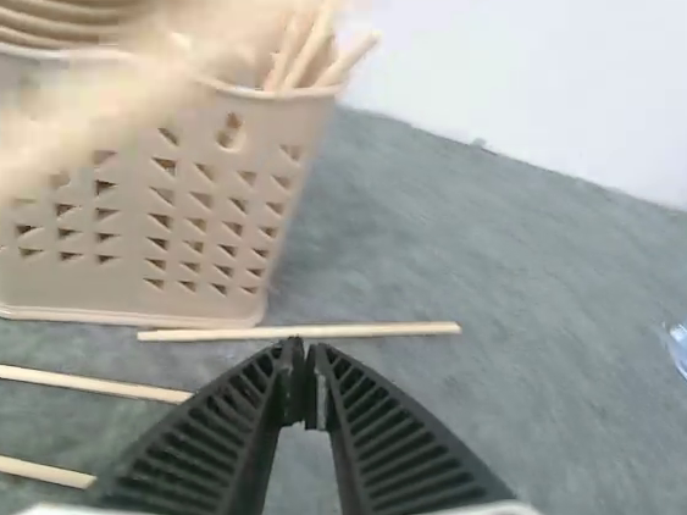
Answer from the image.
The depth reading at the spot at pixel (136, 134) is 22 cm.
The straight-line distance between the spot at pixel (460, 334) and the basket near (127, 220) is 20 cm.
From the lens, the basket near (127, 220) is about 25 cm away.
